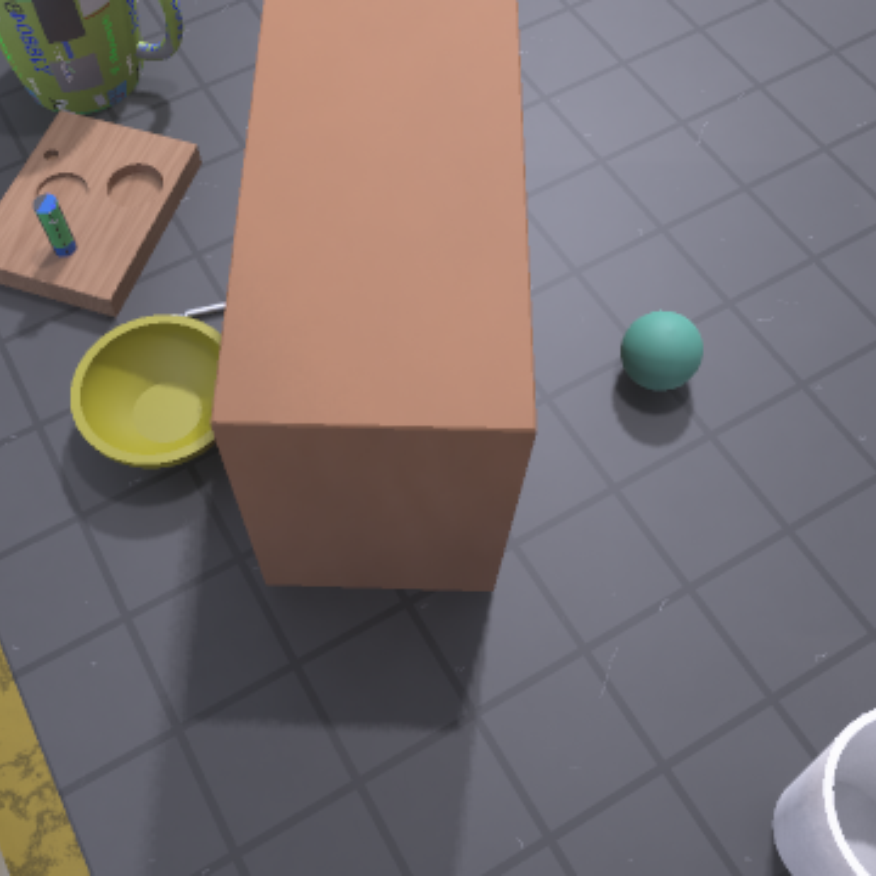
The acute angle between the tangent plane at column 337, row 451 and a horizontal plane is 90 deg.
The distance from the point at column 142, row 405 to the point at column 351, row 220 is 20 centimetres.
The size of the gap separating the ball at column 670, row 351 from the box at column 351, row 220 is 6 centimetres.
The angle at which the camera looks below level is 62 deg.
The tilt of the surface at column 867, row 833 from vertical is 90 deg.
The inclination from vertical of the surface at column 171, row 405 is 90 deg.
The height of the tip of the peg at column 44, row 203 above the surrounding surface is 4 centimetres.
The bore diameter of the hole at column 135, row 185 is 3 centimetres.
